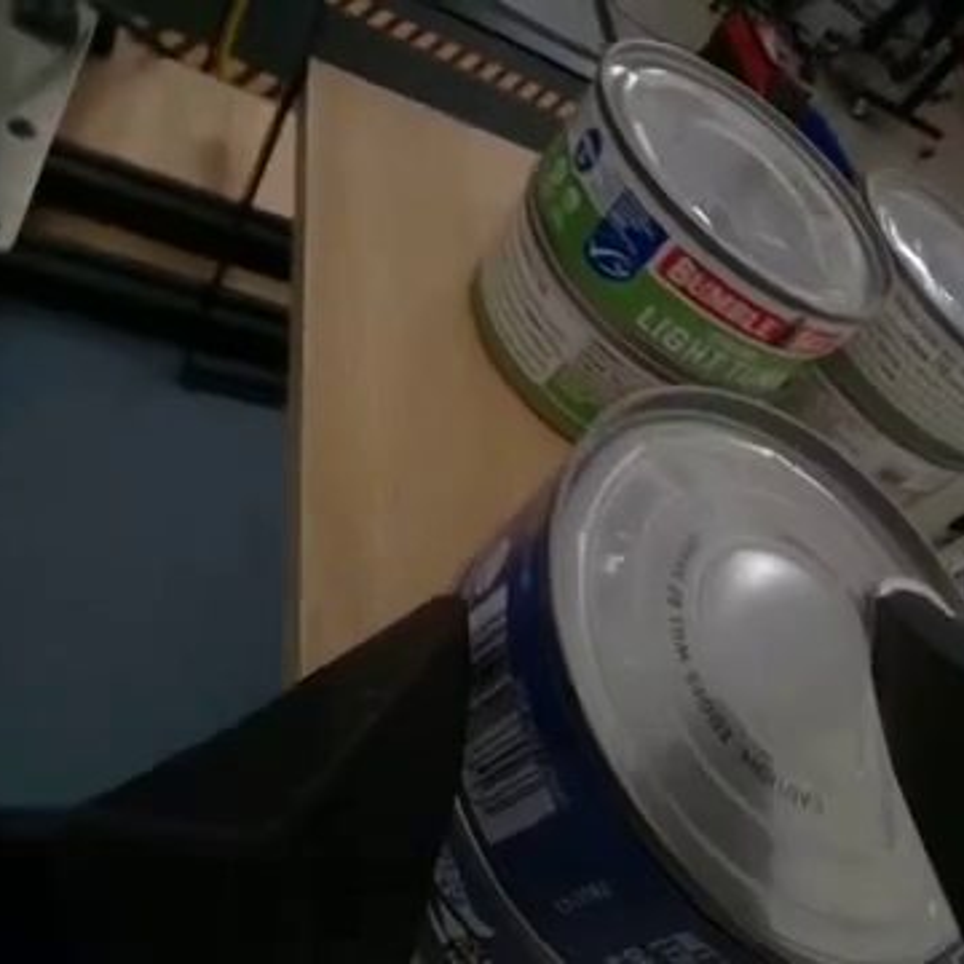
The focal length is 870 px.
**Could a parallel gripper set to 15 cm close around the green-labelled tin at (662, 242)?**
yes

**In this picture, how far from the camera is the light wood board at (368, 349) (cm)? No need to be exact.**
19 cm

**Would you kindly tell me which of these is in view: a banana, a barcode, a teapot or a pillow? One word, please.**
Barcode

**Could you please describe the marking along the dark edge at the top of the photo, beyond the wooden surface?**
Diagonal striped hazard pattern

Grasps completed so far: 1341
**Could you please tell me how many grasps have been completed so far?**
So far, 1341 grasps have been completed.

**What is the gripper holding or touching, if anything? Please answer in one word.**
Can

